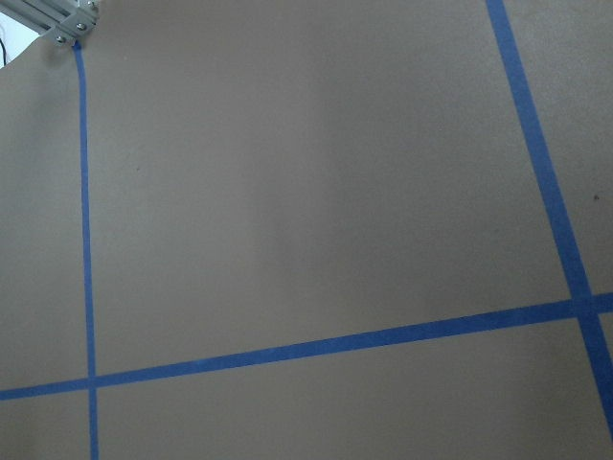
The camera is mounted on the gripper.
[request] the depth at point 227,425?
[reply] About 331 millimetres.
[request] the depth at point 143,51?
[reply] About 444 millimetres.
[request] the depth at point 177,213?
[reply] About 388 millimetres.
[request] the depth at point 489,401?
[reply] About 255 millimetres.
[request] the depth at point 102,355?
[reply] About 401 millimetres.
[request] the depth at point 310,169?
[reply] About 334 millimetres.
